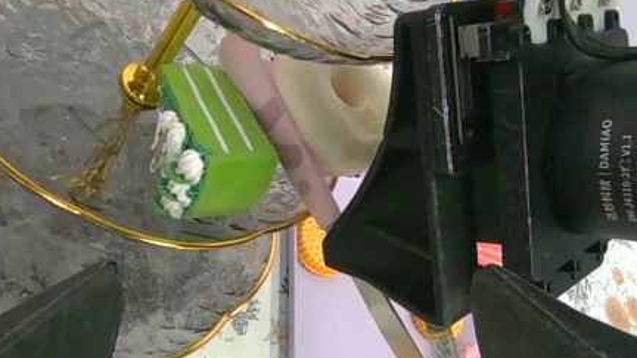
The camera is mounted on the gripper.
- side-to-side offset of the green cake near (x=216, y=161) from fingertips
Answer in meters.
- It comes to 0.034 meters left.
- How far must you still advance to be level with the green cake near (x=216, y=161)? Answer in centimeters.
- About 8.9 centimeters.
